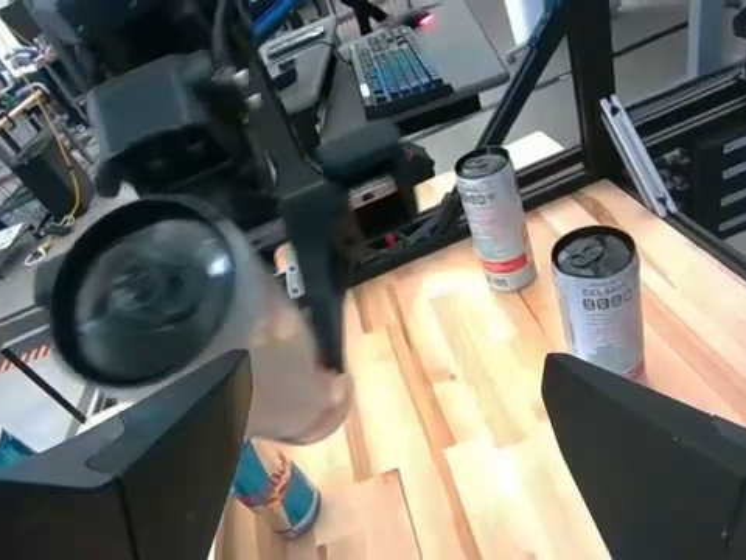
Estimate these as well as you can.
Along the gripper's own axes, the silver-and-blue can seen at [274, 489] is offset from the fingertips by 7.4 cm to the left, 23.5 cm down and 22.5 cm forward.
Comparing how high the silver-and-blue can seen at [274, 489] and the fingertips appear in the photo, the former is lower.
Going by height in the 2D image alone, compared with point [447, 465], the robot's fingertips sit higher.
